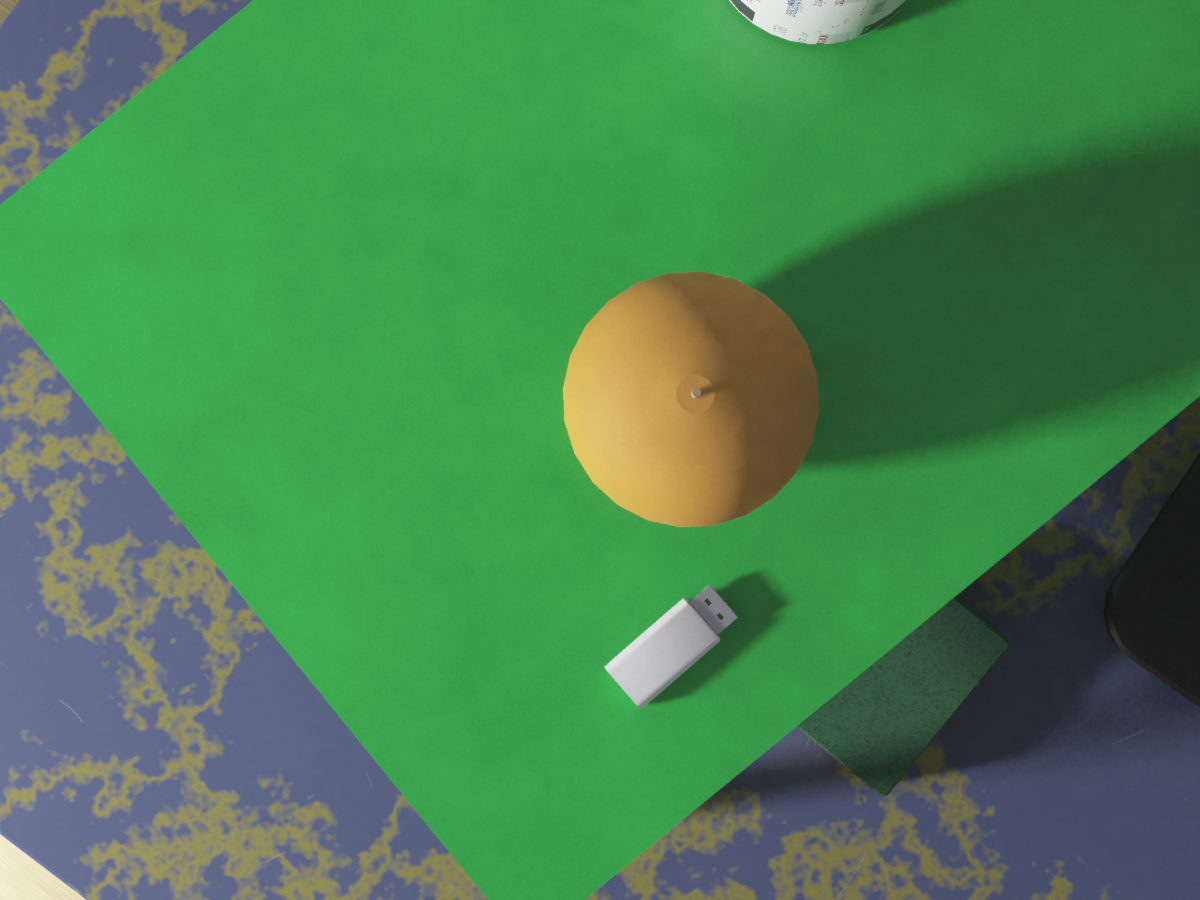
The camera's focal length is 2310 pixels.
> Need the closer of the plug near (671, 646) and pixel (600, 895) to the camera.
plug near (671, 646)
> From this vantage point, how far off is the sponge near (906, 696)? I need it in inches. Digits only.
40.2
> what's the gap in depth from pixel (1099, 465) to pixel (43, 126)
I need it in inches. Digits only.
12.0
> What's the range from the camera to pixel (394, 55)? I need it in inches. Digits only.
30.0
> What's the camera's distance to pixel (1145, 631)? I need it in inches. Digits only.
41.2
